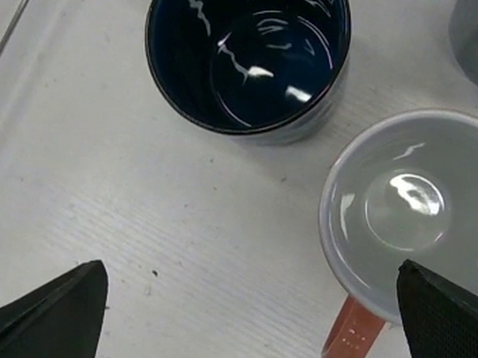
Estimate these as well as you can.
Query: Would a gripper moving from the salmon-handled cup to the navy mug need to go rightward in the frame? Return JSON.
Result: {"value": "no"}
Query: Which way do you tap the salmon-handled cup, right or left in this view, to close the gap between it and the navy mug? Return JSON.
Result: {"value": "left"}
